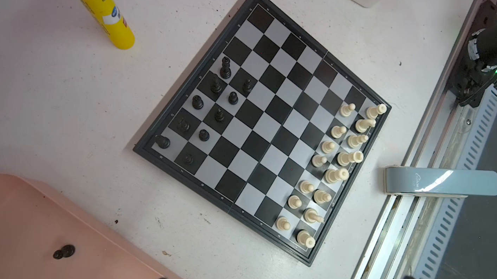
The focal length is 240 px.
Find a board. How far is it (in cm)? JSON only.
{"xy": [247, 168], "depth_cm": 29.2}
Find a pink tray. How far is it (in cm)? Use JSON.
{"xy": [11, 220], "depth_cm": 24.2}
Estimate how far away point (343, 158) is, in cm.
31.8
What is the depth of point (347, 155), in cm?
31.8
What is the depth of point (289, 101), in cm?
31.3
